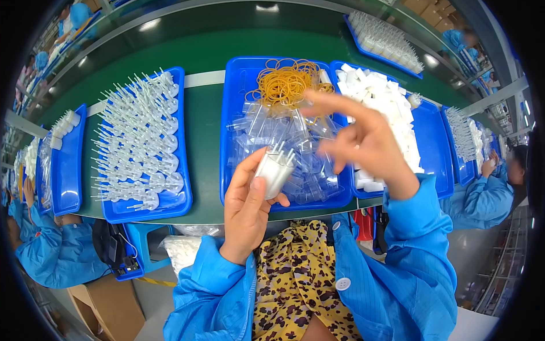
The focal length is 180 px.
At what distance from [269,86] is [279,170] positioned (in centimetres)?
21.9

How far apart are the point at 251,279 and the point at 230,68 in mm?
392

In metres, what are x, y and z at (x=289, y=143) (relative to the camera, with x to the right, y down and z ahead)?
(0.030, -0.047, 0.311)

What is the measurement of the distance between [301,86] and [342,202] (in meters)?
0.248

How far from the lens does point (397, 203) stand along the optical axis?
203 millimetres

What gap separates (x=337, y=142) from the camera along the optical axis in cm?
20.3

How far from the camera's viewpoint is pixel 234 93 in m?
0.332

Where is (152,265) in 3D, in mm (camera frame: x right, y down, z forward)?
(-593, 467, 632)

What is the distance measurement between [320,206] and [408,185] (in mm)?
176

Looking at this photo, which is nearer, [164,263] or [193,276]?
[193,276]

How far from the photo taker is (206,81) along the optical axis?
347 mm

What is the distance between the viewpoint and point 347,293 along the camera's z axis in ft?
0.512

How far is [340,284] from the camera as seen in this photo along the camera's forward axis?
6.86 inches

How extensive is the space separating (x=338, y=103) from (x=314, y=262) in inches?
8.03

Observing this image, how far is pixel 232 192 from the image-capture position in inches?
8.65

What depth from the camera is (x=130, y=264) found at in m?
0.520

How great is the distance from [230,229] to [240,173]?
0.074 m

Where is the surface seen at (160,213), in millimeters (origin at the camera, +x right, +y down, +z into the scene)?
(-219, 84, 290)

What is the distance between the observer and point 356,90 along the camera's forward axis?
344mm
